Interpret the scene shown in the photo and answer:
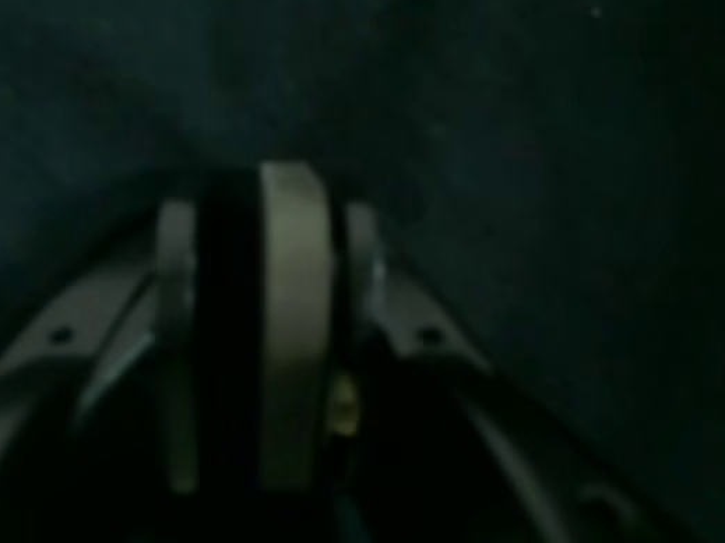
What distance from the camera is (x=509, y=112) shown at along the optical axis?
0.449 feet

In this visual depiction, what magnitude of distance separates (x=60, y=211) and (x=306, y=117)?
0.140ft

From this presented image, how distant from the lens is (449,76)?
0.13 metres

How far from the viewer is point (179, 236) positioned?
0.309 feet

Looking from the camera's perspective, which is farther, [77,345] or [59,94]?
[59,94]

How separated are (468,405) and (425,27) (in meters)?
0.08

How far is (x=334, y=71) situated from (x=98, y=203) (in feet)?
0.15

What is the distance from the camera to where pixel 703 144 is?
148 millimetres

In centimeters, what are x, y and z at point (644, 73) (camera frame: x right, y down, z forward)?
(5.1, -3.6, 14.7)

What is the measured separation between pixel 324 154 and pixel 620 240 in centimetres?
5.5

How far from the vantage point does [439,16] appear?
136mm

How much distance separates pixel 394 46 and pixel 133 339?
7.4 cm

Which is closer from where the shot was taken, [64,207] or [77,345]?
[77,345]

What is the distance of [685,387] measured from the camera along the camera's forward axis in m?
0.14

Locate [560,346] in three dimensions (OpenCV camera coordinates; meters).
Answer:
(0.033, 0.013, 0.135)

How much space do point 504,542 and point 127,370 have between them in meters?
0.04

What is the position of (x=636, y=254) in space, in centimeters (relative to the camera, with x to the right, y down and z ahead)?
(4.7, -0.3, 14.1)

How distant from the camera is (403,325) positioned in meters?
0.09

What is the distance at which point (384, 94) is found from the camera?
130 mm

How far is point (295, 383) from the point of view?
9.6 cm
